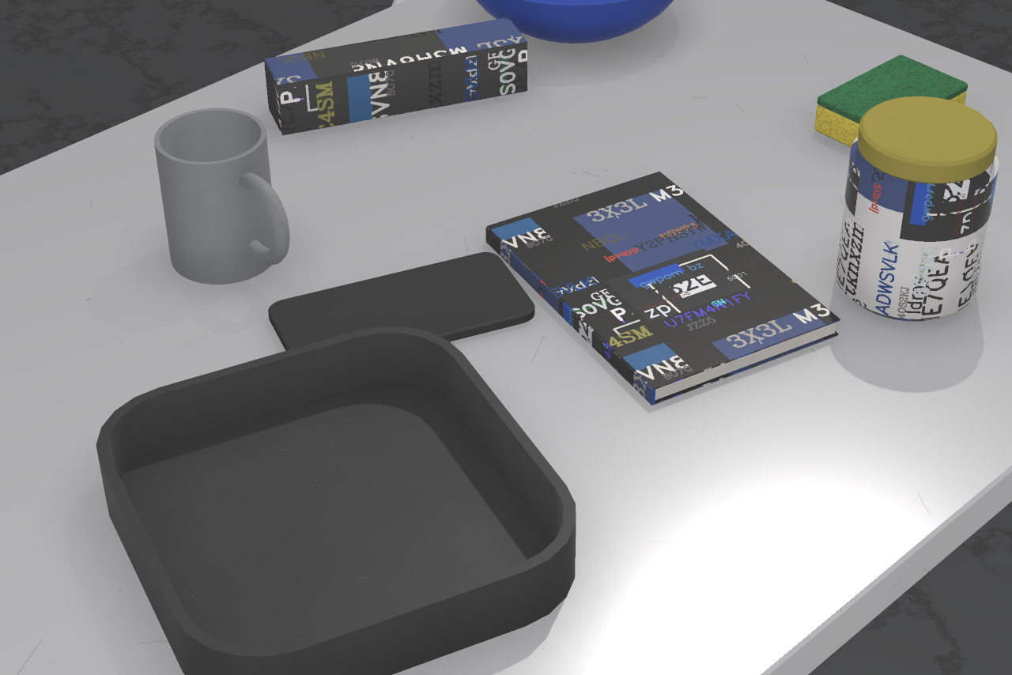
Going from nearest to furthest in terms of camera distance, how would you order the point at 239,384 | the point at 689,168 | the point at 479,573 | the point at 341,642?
the point at 341,642 < the point at 479,573 < the point at 239,384 < the point at 689,168

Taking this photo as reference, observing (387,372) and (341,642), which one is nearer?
(341,642)

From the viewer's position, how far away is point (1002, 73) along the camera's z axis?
1351 mm

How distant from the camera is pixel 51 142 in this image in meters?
2.938

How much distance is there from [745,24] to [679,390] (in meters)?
0.468

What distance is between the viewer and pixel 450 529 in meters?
0.953

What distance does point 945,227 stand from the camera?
105.6cm

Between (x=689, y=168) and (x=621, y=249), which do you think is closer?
(x=621, y=249)

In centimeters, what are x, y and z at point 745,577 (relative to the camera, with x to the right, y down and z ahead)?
(12.1, 12.2, 92.7)

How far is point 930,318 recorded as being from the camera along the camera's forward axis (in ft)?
3.596

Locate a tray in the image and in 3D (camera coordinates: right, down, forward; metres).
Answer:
(336, 509), at (-0.090, 0.091, 0.967)

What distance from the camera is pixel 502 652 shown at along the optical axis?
887 millimetres

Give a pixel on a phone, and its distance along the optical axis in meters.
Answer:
(410, 303), 1.108 meters

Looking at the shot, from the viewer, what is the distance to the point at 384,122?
129.9cm

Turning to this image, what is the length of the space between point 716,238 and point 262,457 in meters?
0.334

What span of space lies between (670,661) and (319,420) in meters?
0.259

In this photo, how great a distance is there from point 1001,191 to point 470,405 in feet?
1.409

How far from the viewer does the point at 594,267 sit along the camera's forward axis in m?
1.130

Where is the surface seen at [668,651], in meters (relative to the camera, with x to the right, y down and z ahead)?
(0.079, 0.153, 0.887)
